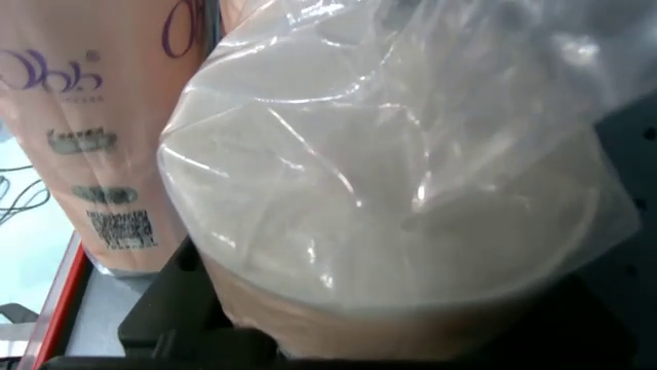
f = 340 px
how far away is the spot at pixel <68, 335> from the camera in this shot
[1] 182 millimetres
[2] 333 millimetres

[1]

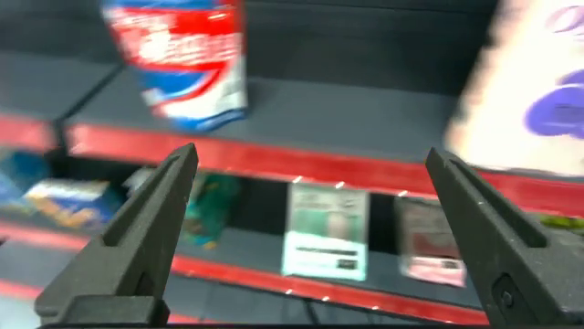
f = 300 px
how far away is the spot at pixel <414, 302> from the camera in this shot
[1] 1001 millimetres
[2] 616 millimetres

[2]

